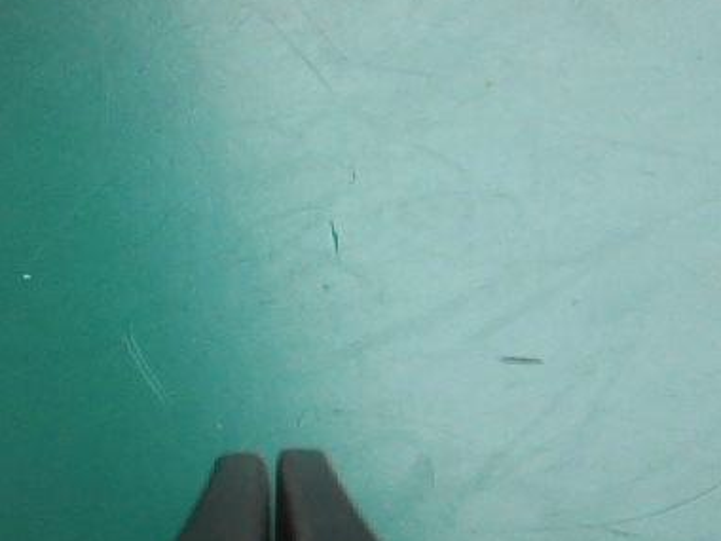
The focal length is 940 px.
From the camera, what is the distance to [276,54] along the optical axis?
227mm

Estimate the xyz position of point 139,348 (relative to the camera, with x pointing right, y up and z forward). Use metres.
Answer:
(-0.050, -0.018, 0.208)

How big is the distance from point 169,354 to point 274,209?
1.62 inches

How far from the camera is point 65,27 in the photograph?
0.23 metres

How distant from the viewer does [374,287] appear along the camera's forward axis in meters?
0.21

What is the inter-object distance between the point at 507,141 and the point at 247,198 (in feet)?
0.20

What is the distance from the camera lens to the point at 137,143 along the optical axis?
221mm

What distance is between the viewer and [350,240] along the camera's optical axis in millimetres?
215

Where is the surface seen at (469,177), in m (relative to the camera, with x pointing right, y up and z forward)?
(0.025, 0.021, 0.219)

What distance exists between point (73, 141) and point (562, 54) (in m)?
0.12

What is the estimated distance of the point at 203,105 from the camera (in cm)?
22.3

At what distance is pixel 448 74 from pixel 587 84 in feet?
0.10

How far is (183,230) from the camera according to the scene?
21.5cm

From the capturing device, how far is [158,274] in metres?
0.21

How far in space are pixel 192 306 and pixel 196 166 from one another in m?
0.03

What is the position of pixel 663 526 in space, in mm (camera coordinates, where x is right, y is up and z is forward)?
(61, -52, 200)

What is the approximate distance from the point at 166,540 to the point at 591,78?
0.466ft

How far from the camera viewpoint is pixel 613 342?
0.688 feet
